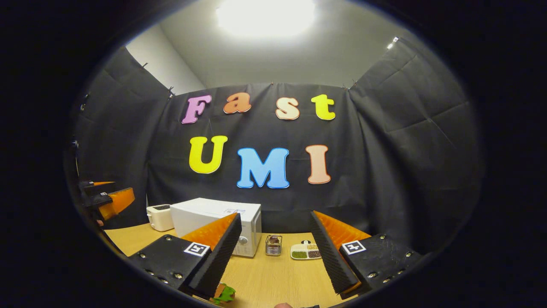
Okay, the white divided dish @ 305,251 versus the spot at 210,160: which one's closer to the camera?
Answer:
white divided dish @ 305,251
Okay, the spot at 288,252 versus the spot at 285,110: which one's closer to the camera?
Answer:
spot at 288,252
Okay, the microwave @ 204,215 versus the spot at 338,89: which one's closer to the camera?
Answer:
microwave @ 204,215
